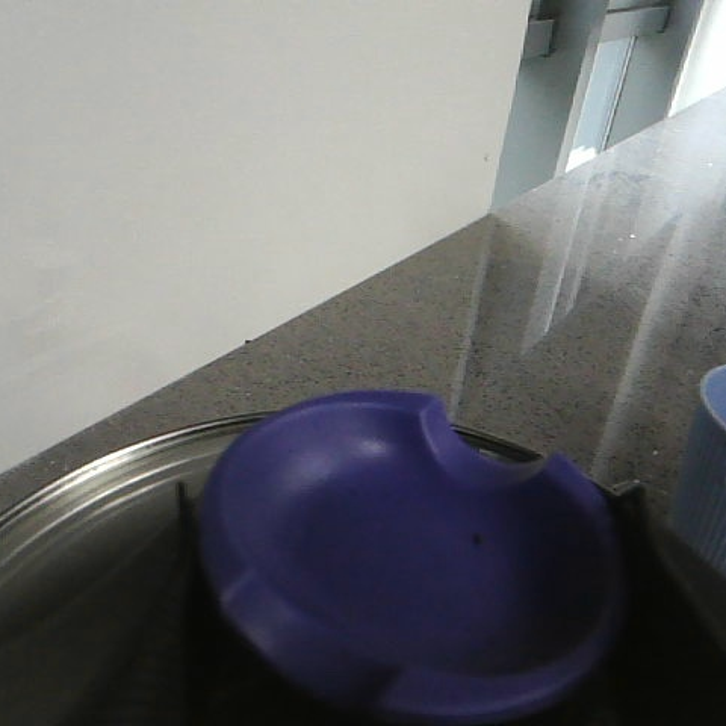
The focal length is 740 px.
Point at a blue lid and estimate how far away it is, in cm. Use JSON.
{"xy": [406, 561], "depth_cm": 11.6}
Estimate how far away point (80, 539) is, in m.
0.173
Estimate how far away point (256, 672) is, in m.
0.096
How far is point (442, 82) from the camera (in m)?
0.597
